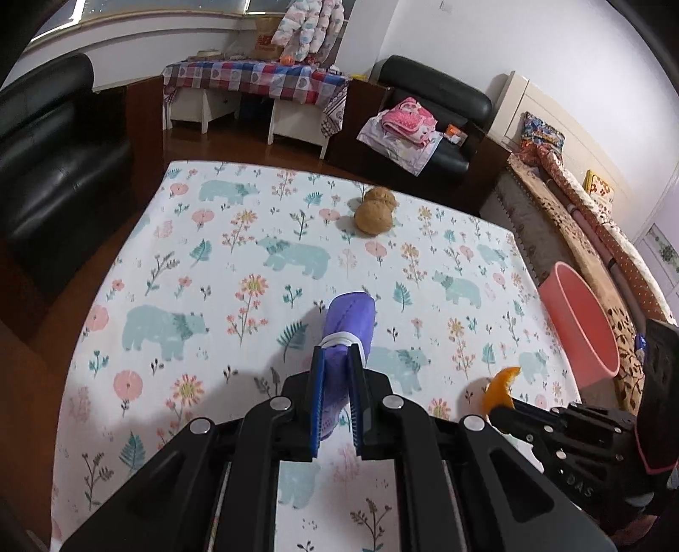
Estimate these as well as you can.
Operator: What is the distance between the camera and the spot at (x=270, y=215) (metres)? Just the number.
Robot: 0.248
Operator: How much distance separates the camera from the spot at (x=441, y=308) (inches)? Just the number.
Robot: 9.2
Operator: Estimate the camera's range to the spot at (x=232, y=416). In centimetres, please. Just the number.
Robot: 13.2
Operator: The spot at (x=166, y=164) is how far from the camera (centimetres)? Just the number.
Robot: 112.1
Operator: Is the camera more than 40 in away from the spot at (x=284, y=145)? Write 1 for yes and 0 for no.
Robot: 1
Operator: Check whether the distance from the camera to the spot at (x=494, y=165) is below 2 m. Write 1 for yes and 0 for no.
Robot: 1
